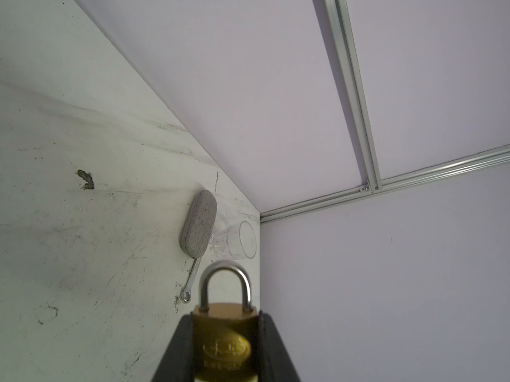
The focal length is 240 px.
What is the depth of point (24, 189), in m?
0.289
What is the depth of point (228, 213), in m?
0.690
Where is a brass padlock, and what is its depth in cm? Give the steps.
Pixel: (224, 322)
Edges: (193, 322), (257, 322)
Span in pixels = 257 − 193 = 64 px
Real span ≈ 2.2 cm
Depth = focal length × real span / span in pixels = 240 × 2.2 / 64 = 8.2 cm
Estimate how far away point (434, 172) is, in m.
0.675
